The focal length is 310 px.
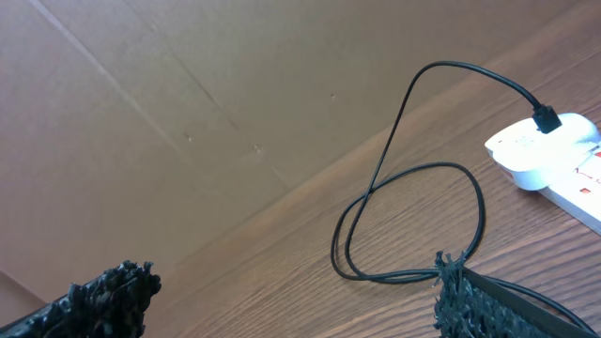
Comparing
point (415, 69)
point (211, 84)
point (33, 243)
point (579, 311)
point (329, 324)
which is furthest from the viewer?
point (33, 243)

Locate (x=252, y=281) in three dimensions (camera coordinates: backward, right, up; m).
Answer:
(-0.493, -0.074, -0.184)

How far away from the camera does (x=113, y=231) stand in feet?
2.508

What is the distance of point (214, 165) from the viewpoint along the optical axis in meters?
0.671

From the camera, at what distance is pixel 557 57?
0.419m

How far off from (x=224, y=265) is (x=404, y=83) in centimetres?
49.6

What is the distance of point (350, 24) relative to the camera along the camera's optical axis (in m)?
0.537

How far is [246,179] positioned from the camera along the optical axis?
680mm

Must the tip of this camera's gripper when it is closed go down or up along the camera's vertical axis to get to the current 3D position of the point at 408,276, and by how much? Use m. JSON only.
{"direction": "down", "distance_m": 0.075}

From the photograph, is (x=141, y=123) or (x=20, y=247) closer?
(x=141, y=123)

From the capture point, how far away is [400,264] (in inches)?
12.79

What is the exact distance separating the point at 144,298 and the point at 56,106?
73.4 centimetres

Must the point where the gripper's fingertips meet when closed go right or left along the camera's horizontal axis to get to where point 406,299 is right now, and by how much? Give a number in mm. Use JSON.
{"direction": "right", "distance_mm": 103}

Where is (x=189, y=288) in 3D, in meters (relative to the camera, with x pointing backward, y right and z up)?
(-0.632, -0.226, -0.252)

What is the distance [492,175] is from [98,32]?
0.691 meters

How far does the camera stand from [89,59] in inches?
23.31

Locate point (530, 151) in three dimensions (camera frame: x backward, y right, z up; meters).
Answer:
(-0.253, 0.194, 0.013)

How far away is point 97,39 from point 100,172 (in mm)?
290

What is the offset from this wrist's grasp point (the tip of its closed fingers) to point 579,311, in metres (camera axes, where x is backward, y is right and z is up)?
(-0.105, 0.186, -0.060)

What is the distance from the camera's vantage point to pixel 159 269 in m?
0.809

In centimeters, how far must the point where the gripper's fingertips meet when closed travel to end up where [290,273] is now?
36.4

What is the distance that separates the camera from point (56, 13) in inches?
22.12

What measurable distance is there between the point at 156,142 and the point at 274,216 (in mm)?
302

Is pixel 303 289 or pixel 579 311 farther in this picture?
pixel 303 289

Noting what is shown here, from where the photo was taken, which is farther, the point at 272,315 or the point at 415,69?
the point at 415,69

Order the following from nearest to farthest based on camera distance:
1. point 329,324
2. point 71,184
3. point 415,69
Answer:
point 329,324
point 415,69
point 71,184

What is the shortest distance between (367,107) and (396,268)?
1.163ft
